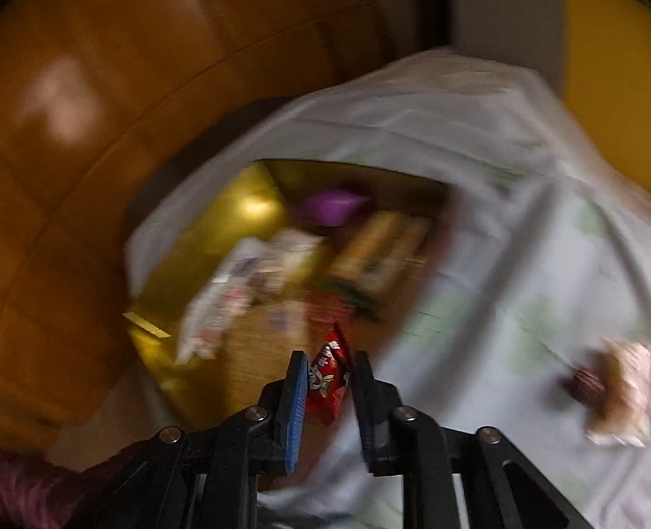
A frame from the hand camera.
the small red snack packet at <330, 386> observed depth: 13.3 centimeters
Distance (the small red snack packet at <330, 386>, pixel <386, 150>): 29.5 centimeters
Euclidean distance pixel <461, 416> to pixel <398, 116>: 39.4 centimeters
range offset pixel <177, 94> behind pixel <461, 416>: 52.2 centimeters
